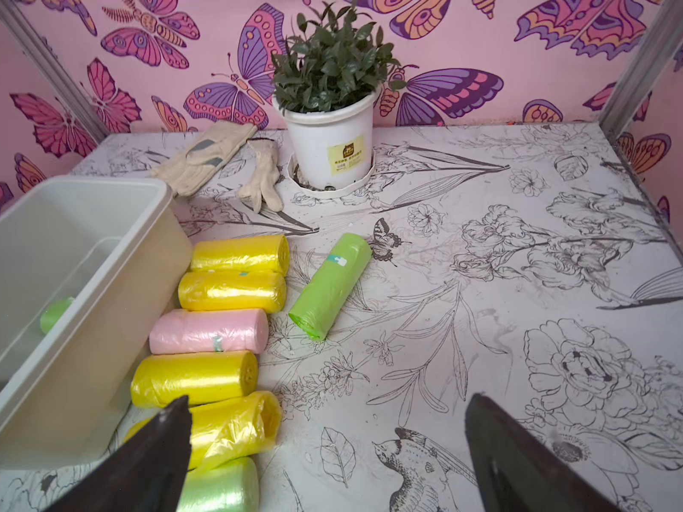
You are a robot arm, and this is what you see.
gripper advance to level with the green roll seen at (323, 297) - 219 millimetres
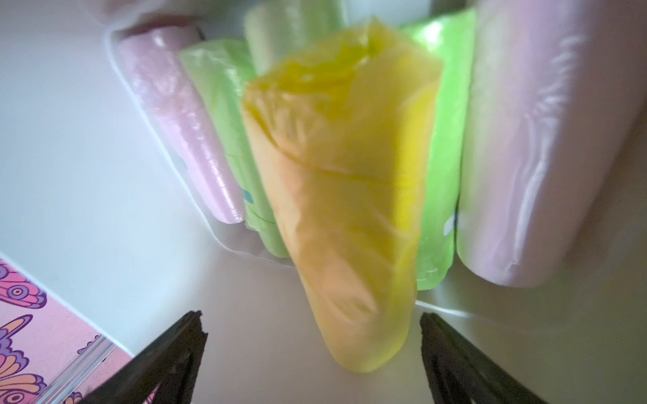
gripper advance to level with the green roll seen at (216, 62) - 68 millimetres
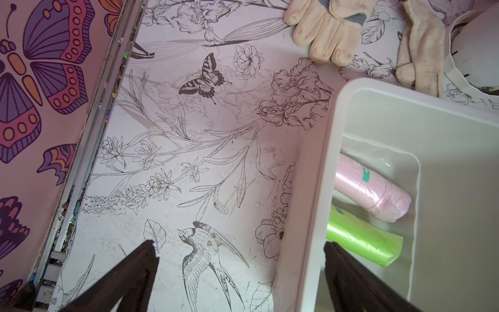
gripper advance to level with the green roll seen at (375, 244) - 97 millimetres
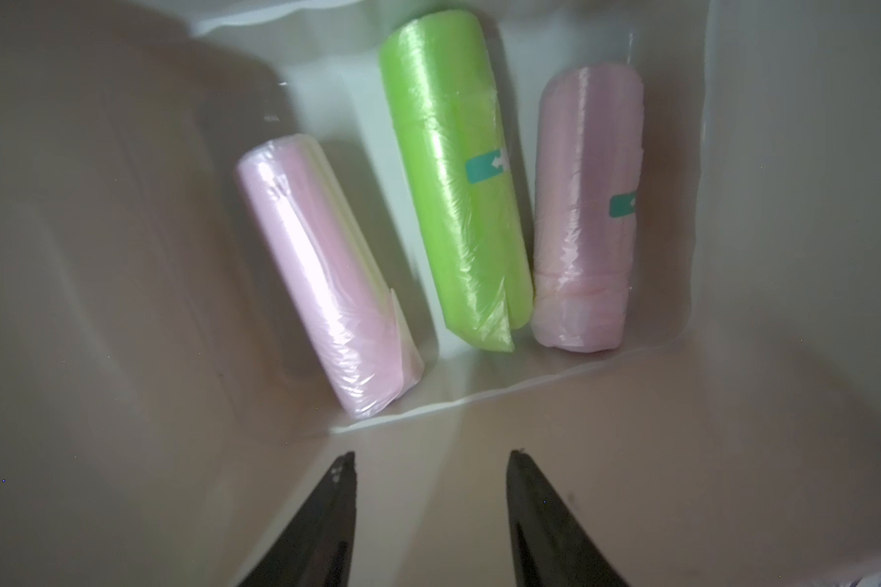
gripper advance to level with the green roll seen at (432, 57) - 95 millimetres
